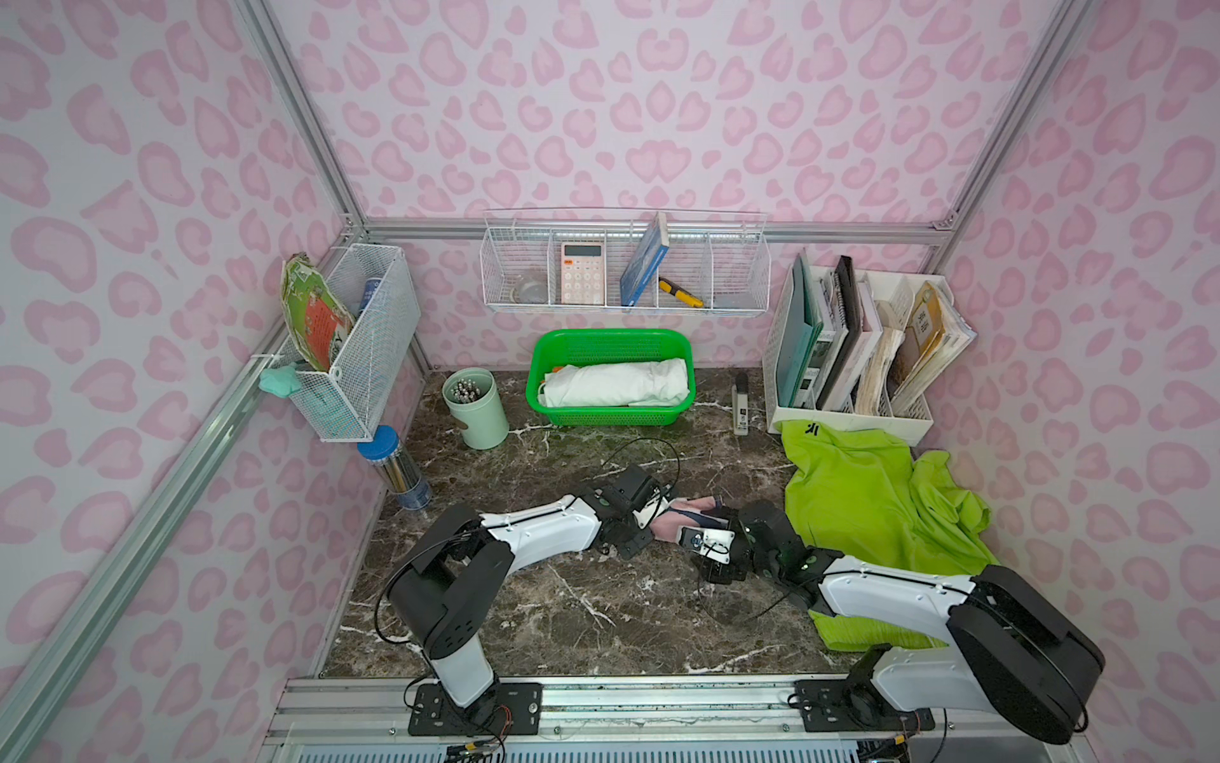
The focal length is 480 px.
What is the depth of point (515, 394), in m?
1.187
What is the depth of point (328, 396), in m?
0.738
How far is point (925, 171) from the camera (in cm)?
89.9
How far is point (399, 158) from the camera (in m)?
0.876
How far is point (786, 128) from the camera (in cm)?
85.0
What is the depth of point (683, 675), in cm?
78.2
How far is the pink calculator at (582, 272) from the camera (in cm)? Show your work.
Actual size ≈ 12.6 cm
Edges: (582, 241), (582, 304)
Size in pixels = 304 − 241 = 63 px
Depth = focal length × actual size / size in pixels = 480 × 12.6 / 63 = 96.0 cm
